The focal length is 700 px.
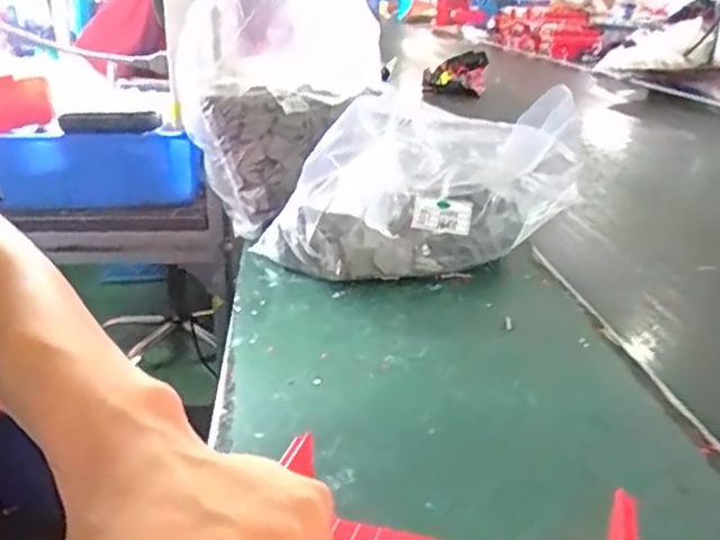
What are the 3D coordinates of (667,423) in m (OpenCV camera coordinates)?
(0.173, 0.086, 0.396)

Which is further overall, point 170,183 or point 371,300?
point 170,183

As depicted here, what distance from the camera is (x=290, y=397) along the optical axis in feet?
1.451

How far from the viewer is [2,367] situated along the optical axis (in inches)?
11.13

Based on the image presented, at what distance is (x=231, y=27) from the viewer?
0.704 meters

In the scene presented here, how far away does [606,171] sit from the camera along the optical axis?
3.196 feet

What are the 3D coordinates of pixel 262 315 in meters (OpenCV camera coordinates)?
(-0.077, 0.036, 0.553)

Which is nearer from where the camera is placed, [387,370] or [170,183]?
[387,370]

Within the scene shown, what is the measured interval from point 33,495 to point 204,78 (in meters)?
0.777

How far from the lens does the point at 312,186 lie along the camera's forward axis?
1.853ft

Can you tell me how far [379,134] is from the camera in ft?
1.839

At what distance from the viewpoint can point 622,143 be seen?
4.242 feet

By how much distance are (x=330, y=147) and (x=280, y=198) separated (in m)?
0.159

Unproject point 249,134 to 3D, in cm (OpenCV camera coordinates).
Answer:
(-10.9, -13.3, 68.9)

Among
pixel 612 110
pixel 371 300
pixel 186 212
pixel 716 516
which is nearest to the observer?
pixel 716 516

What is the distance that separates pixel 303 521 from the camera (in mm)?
223

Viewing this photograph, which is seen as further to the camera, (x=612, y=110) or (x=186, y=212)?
(x=612, y=110)

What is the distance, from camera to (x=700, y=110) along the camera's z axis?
4.059ft

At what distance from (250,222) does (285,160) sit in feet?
0.233

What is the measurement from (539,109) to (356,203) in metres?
0.175

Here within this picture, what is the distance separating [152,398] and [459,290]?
1.149ft

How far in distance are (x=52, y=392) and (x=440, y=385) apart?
256mm

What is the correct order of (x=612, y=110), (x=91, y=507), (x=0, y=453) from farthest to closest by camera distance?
1. (x=612, y=110)
2. (x=0, y=453)
3. (x=91, y=507)
